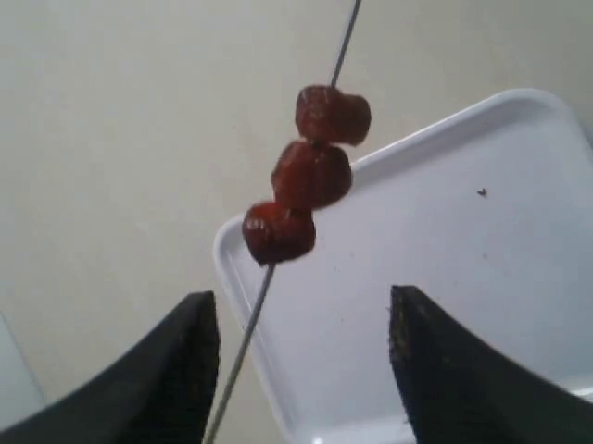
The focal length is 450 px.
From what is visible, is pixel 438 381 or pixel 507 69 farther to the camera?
pixel 507 69

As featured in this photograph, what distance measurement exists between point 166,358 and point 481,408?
53 mm

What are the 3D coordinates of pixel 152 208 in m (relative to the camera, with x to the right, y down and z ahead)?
(-0.120, 0.006, 0.386)

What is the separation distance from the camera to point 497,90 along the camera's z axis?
0.278 meters

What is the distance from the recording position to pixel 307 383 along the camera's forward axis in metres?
0.344

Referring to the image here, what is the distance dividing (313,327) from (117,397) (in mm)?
276

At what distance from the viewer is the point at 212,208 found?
1.192ft

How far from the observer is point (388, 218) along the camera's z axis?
309 mm

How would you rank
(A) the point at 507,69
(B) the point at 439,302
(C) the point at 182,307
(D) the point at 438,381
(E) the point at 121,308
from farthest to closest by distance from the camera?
(E) the point at 121,308, (B) the point at 439,302, (A) the point at 507,69, (C) the point at 182,307, (D) the point at 438,381

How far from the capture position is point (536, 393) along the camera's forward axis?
0.069 m

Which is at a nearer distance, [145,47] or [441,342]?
[441,342]

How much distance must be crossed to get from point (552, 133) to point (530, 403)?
0.244 metres

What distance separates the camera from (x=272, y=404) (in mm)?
348

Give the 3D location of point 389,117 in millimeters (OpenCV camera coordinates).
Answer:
(63, -56, 304)

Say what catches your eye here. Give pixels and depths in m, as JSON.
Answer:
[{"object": "tray", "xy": [463, 277], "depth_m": 0.295}, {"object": "dates", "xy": [311, 171], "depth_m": 0.159}]

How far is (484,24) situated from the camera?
0.914 feet

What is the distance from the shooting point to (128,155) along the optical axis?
0.391 metres

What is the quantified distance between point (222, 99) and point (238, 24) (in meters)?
0.056
